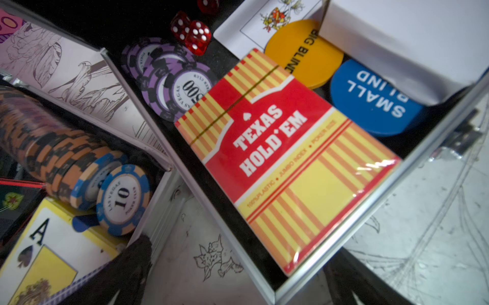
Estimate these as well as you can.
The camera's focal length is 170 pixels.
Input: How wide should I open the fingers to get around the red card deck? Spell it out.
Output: Eight centimetres.
